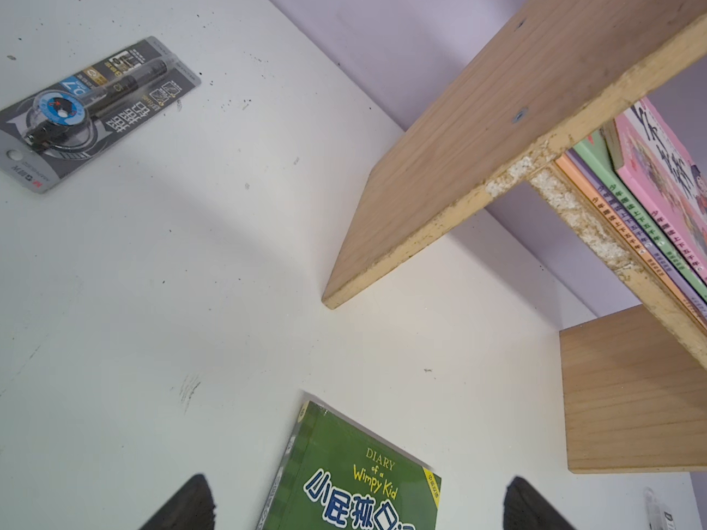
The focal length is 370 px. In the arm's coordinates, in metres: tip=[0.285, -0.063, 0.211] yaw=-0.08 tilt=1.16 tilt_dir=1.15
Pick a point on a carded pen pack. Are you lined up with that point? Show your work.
Carded pen pack: at (77, 112)
Where the gripper would land if lowered vertically: (169, 515)
Offset right in the picture: about -0.130 m
Offset up in the picture: about 0.230 m
Picture right, in the arm's axes = (cos(yaw), sin(yaw)) = (cos(-0.08), sin(-0.08)) = (0.997, -0.080)
Picture up, in the arm's axes = (-sin(yaw), cos(yaw)) = (0.080, 0.997)
Move = offset right * picture right + offset up * picture up = -0.130 * (0.997, -0.080) + 0.230 * (0.080, 0.997) = (-0.111, 0.240) m
Goal = tip + move = (0.285, -0.063) + (-0.111, 0.240) = (0.174, 0.177) m
Length of the move = sqrt((-0.111)^2 + 0.240^2) = 0.264 m
Lined up (within 0.02 m)? 0.264 >= 0.02, so no
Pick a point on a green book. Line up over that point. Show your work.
Green book: at (350, 526)
Where the gripper would land if lowered vertically: (169, 515)
Offset right in the picture: about 0.126 m
Offset up in the picture: about -0.004 m
Picture right, in the arm's axes = (cos(yaw), sin(yaw)) = (cos(-0.08), sin(-0.08)) = (0.997, -0.080)
Picture up, in the arm's axes = (-sin(yaw), cos(yaw)) = (0.080, 0.997)
Move = offset right * picture right + offset up * picture up = 0.126 * (0.997, -0.080) + (-0.004) * (0.080, 0.997) = (0.125, -0.014) m
Goal = tip + move = (0.285, -0.063) + (0.125, -0.014) = (0.410, -0.077) m
Length of the move = sqrt(0.125^2 + (-0.014)^2) = 0.126 m
Lined up before the move (within 0.02 m)? 0.126 >= 0.02, so no
